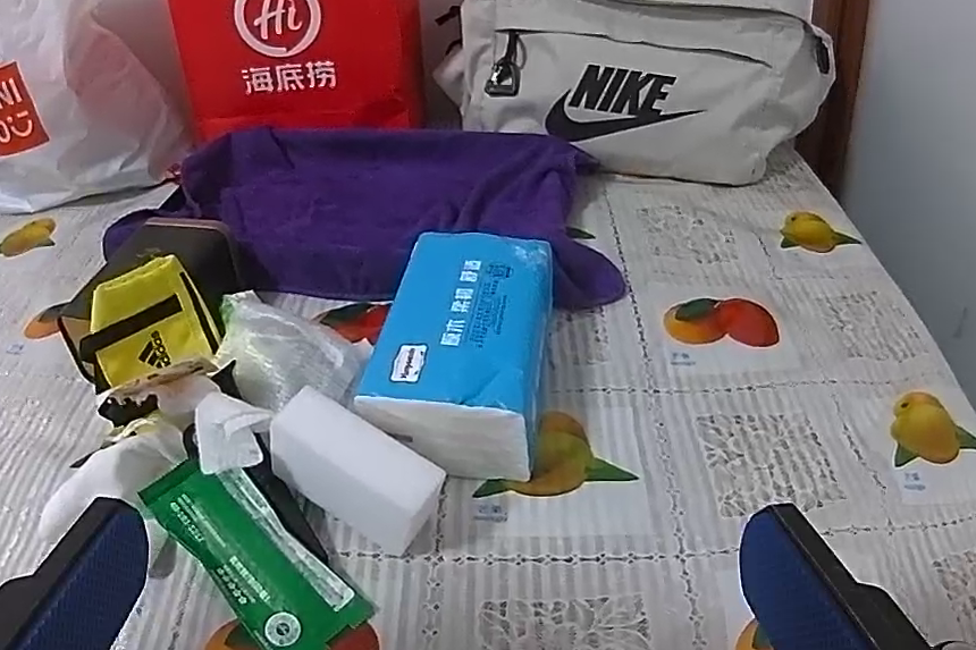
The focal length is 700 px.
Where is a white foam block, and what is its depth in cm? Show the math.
Pixel: (331, 457)
Opposite edges: (273, 418), (425, 518)
Apparent span = sqrt((425 - 273)^2 + (518 - 418)^2) = 182 px
Actual span: about 8.3 cm
Depth = focal length * actual span / apparent span = 700 * 8.3 / 182 = 31.9 cm
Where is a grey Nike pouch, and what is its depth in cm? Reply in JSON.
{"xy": [666, 74], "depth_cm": 57.8}
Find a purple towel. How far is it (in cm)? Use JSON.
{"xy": [326, 212], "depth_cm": 59.1}
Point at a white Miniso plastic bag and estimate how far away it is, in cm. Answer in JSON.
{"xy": [55, 109], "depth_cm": 56.1}
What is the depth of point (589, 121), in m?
0.60
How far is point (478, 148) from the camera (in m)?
0.63
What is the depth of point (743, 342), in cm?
43.8
